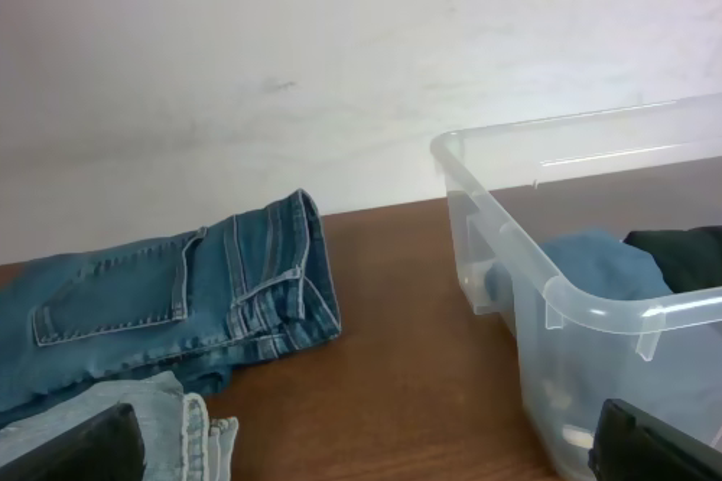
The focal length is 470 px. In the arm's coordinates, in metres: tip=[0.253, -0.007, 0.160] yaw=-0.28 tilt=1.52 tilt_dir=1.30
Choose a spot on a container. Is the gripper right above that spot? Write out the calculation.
Container: pixel (631, 312)
Going straight down, the gripper lands: below the image
Gap right in the image: about 0.096 m
Gap up in the image: about 0.081 m
Image right, in the arm's axes = (cos(yaw), sin(yaw)) = (cos(-0.28), sin(-0.28)) = (0.961, -0.276)
Image up, in the arm's axes = (-sin(yaw), cos(yaw)) = (0.276, 0.961)
Move = gap right * image right + gap up * image up = 0.096 * (0.961, -0.276) + 0.081 * (0.276, 0.961) = (0.115, 0.051) m
Goal = tip + move = (0.253, -0.007) + (0.115, 0.051) = (0.368, 0.044) m
Length of the move = sqrt(0.115^2 + 0.051^2) = 0.126 m
Lined up (within 0.02 m)? 0.126 >= 0.02, so no
